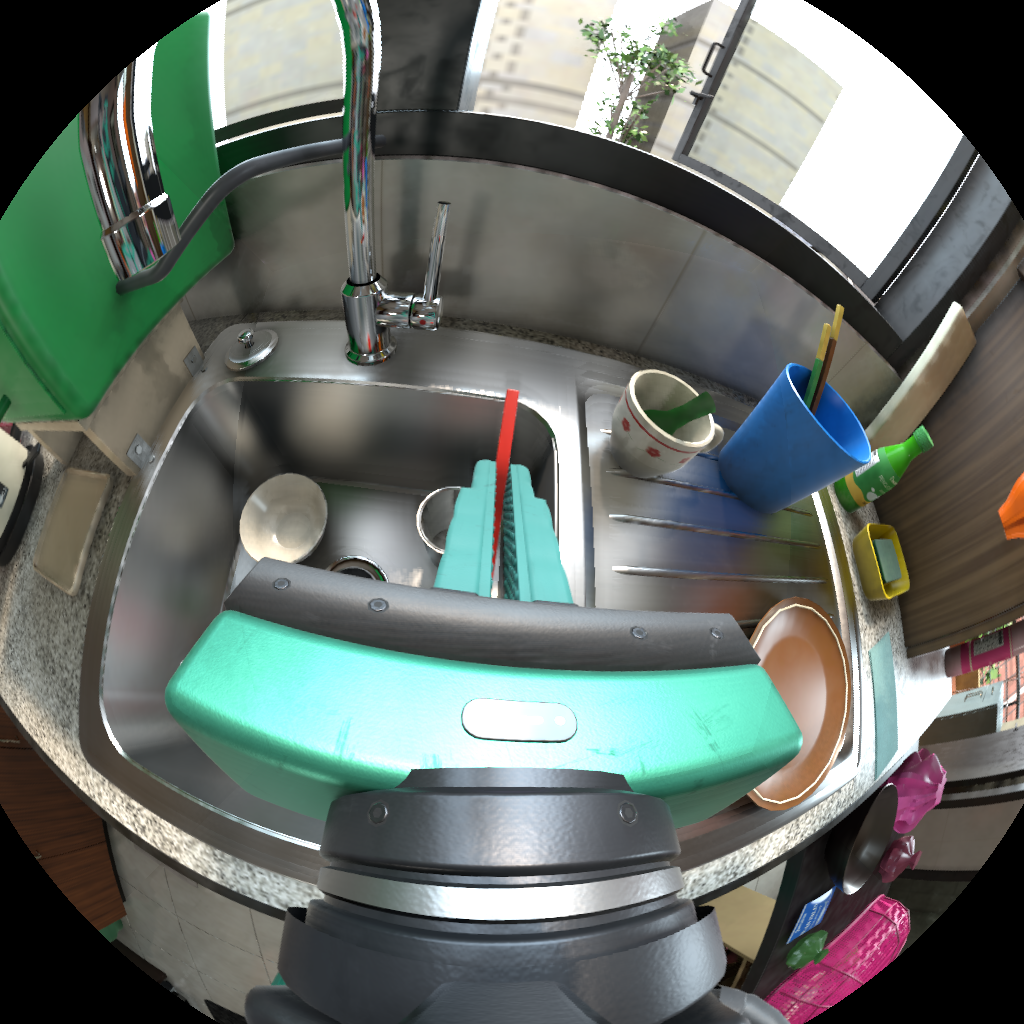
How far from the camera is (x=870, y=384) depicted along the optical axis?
0.326 meters

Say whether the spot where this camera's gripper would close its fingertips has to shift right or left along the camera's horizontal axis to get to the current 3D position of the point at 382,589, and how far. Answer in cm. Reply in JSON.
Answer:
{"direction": "left", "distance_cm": 2.2}

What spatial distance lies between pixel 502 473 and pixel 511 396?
0.168 feet

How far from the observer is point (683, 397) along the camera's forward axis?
28.1cm

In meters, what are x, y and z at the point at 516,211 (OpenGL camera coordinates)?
(0.004, 0.274, -0.243)

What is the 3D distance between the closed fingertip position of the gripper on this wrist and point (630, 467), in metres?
0.139

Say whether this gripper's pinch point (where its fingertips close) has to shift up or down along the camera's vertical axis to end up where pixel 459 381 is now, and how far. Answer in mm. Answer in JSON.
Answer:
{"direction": "up", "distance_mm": 102}

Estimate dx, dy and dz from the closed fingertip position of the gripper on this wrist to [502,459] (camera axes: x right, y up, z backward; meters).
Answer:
(0.001, 0.014, -0.004)

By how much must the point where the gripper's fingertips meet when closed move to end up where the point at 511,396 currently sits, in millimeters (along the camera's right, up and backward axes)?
(7, 56, -10)

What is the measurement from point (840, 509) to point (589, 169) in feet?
1.771

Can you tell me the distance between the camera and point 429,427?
34.3 cm

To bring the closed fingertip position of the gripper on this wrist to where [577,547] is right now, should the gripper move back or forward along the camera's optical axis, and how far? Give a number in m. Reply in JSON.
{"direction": "forward", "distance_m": 0.052}

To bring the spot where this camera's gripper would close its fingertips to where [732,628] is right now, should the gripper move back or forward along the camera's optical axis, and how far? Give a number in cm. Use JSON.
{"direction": "back", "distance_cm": 12.7}

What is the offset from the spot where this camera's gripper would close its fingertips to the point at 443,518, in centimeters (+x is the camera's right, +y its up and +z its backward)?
(-7.1, -2.5, -19.3)

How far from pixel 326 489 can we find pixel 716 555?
17.94 inches

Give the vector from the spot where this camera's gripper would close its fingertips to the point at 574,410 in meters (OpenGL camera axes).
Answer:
(0.065, 0.077, -0.112)

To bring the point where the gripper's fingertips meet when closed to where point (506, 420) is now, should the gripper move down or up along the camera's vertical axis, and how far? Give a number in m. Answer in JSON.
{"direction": "up", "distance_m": 0.039}

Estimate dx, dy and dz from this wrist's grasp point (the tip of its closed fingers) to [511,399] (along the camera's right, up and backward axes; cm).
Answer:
(0.7, 5.3, -1.0)

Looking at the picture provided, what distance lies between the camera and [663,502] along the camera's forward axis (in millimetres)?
301

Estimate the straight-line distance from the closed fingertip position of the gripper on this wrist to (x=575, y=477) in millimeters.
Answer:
99
